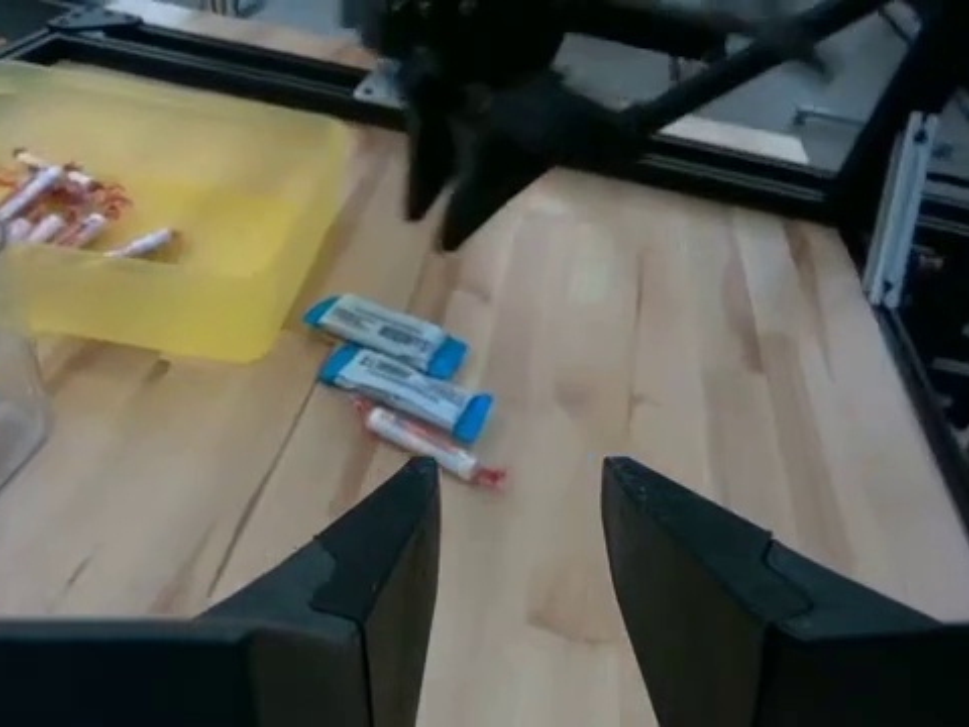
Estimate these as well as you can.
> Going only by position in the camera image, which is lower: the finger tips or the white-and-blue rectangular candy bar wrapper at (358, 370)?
the finger tips
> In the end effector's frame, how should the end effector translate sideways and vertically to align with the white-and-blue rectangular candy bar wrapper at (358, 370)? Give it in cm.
7cm left; 7cm down
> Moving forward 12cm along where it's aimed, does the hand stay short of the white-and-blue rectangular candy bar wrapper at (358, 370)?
yep
